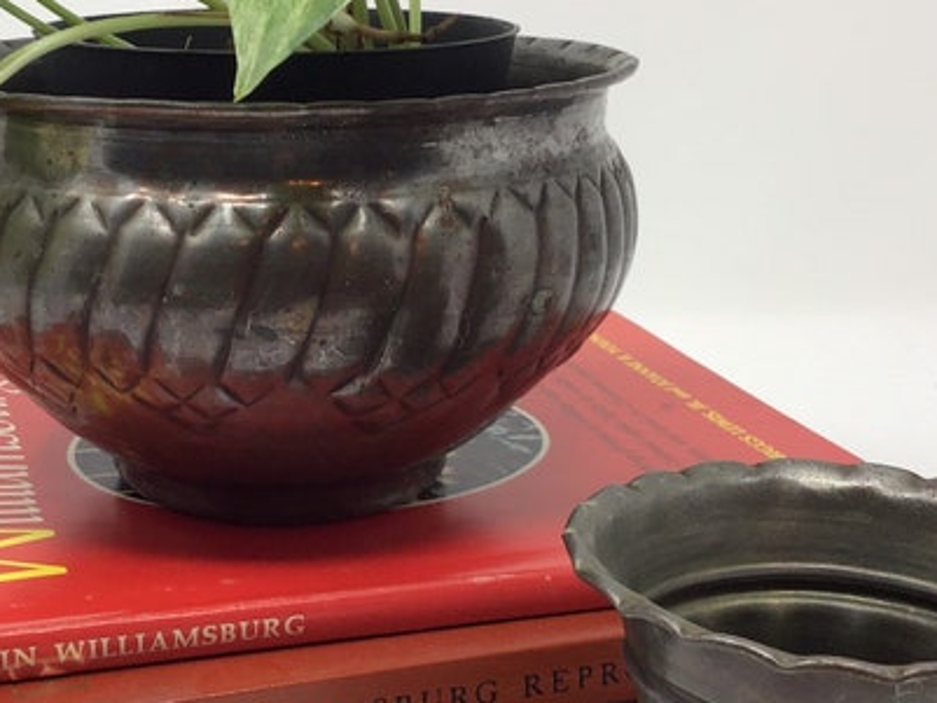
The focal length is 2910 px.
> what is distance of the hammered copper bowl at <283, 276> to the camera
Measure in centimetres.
60.8 centimetres.
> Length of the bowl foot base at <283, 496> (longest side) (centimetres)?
My estimate is 7.2 centimetres.
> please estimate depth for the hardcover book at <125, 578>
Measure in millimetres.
Close to 647 millimetres.
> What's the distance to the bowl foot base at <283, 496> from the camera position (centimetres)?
That's 67.1 centimetres.
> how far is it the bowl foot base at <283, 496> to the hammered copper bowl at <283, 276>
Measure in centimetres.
Estimated: 8.0 centimetres.
